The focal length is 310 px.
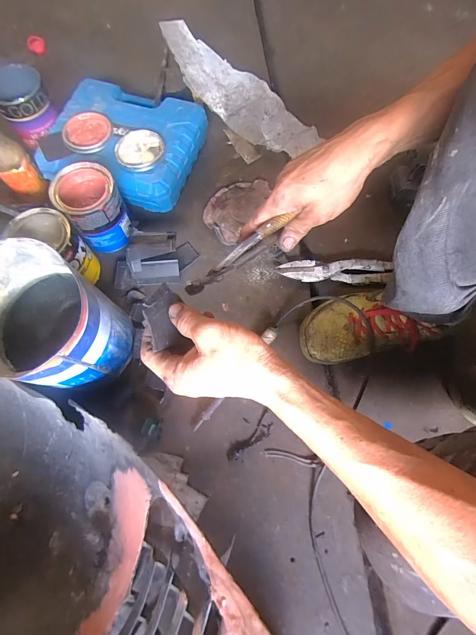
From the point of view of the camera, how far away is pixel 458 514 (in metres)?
0.20

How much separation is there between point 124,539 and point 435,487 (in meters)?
0.34

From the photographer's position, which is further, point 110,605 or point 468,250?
point 110,605

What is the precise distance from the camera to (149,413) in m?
0.50

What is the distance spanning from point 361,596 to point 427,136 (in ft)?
1.84

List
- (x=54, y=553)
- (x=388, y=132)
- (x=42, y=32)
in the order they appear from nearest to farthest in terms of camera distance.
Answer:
(x=388, y=132) < (x=54, y=553) < (x=42, y=32)

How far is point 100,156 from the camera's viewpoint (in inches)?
22.56

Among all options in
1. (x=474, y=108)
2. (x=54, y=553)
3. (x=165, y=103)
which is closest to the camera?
(x=474, y=108)

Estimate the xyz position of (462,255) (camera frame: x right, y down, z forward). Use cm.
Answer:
(22.5, -6.2, 31.9)

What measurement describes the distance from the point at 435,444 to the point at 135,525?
13.03 inches

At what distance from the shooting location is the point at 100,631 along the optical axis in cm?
33.0

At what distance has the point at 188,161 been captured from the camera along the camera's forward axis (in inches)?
23.51

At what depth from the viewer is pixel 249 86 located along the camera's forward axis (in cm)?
67.5

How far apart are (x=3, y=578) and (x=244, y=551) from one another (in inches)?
12.75

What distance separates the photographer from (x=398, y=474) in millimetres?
210

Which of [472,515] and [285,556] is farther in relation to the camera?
[285,556]

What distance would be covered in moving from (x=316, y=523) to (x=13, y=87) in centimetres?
92.9

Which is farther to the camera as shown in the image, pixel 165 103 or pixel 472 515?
pixel 165 103

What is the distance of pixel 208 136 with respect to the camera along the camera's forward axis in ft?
2.20

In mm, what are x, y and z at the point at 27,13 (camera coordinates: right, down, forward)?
(-610, -875, 873)

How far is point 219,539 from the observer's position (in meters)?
0.43

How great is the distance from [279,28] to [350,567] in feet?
3.57

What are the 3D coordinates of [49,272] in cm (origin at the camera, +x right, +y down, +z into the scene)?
(-28.1, -6.7, 44.9)
